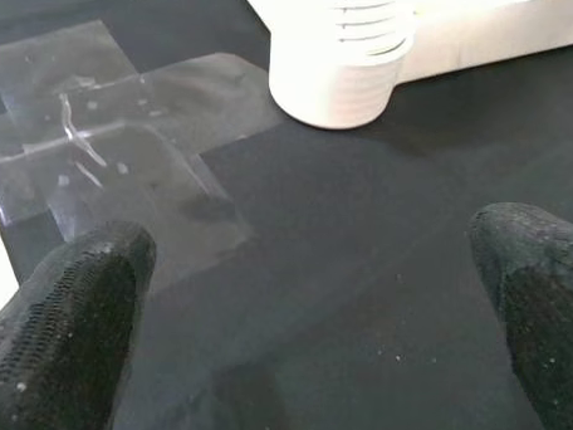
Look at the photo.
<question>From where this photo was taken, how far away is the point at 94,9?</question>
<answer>25.6 cm.</answer>
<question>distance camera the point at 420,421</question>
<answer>15.5 cm.</answer>
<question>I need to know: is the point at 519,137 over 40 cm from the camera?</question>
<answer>No.</answer>
